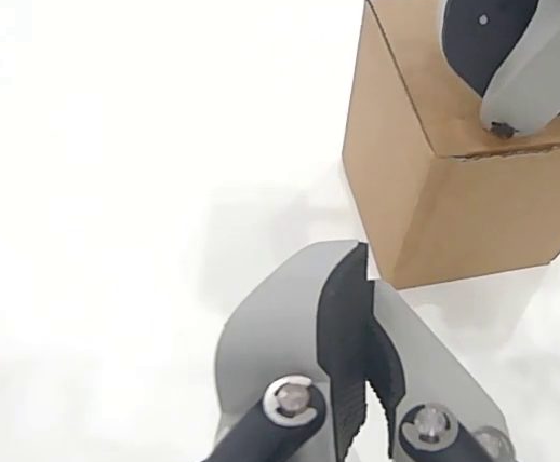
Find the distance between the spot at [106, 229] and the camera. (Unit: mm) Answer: 243 millimeters
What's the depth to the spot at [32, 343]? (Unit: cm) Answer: 20.9 centimeters
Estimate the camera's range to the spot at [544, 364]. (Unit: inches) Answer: 7.9 inches
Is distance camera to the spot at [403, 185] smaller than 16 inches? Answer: yes
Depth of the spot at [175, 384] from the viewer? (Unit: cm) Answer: 19.8 centimeters
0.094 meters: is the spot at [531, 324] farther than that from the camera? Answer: yes
